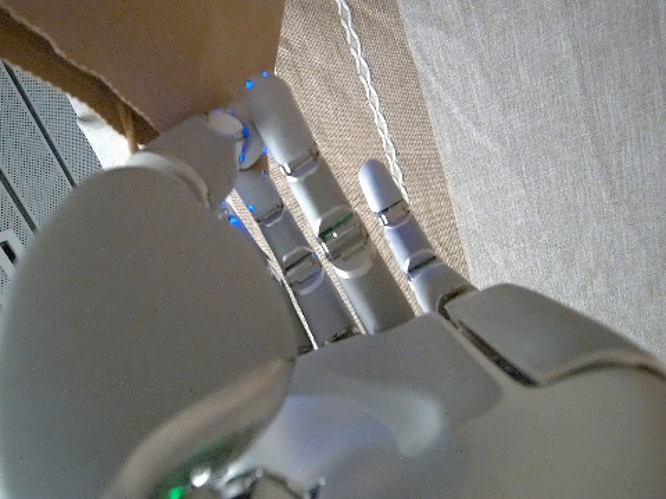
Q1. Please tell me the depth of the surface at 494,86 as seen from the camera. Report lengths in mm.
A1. About 353 mm.

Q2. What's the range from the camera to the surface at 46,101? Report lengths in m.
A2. About 1.101 m.

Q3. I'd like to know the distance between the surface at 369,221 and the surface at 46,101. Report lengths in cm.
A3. About 141.3 cm.

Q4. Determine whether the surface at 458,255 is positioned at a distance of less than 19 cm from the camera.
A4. No.

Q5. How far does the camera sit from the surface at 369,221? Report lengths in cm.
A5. About 44.8 cm.

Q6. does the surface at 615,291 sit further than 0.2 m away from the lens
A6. Yes.

